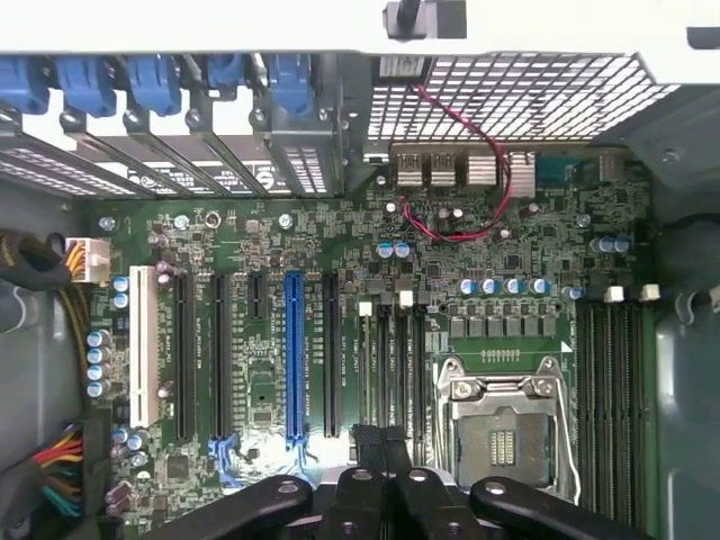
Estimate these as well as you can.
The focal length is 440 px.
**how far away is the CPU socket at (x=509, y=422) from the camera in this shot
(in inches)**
About 9.8 inches.

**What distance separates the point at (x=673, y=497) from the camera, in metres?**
About 0.247 metres.

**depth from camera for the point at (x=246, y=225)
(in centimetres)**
About 25.2 centimetres.

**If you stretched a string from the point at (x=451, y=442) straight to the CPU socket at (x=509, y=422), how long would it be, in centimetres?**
About 3.5 centimetres.

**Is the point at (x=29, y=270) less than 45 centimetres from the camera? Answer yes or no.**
Yes.

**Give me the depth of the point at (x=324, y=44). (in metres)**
About 0.103 metres.

